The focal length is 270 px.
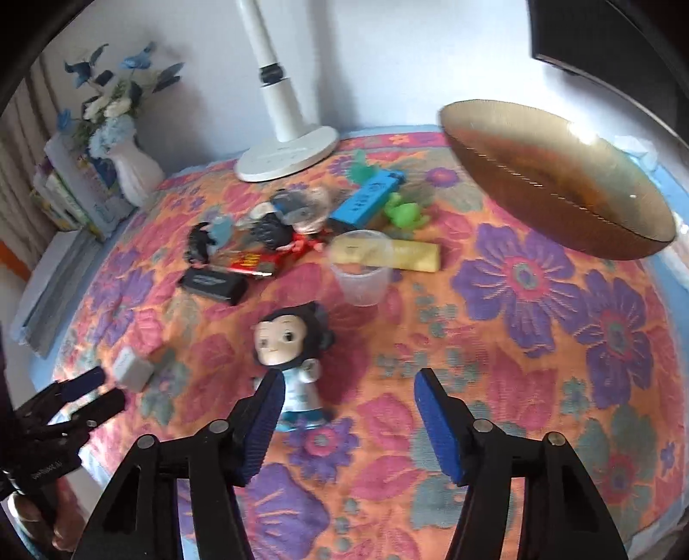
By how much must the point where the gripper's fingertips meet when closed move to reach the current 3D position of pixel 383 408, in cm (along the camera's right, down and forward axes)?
(1.8, 2.0, 0.6)

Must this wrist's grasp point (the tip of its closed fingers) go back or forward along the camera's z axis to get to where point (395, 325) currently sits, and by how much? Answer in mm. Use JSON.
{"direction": "forward", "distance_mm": 33}

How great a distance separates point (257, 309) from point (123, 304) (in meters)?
0.202

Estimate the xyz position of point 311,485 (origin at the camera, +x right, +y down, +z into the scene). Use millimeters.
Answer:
(-19, 96, 117)

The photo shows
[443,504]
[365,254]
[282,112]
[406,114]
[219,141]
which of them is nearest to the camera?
[443,504]

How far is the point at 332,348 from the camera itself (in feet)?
0.529

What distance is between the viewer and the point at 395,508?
10.3 centimetres

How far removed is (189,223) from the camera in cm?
28.5

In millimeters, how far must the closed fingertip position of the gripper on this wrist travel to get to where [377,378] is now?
23

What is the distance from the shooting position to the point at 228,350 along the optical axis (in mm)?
174

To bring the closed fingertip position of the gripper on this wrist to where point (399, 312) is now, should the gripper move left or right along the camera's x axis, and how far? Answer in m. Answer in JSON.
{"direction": "right", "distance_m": 0.032}

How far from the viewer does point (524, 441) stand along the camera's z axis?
0.201ft

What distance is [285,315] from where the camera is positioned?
142 millimetres

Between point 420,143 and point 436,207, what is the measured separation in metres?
0.141

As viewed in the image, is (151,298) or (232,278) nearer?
(232,278)

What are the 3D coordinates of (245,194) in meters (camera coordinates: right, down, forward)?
(-0.126, -0.134, 0.291)

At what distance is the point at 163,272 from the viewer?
0.242 metres

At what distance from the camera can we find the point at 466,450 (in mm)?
63

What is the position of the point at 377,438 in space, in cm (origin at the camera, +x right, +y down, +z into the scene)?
(1.6, 7.1, 12.7)

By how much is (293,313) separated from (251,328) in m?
0.055

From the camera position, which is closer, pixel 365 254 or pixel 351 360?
pixel 351 360

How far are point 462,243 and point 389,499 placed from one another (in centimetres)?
17.9

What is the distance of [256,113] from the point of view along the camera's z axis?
358mm

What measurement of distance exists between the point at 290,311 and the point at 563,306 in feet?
0.603

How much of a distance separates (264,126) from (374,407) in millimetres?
476

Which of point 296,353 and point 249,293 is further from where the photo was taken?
point 249,293

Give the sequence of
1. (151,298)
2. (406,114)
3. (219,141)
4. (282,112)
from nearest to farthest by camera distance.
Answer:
(151,298) < (282,112) < (406,114) < (219,141)
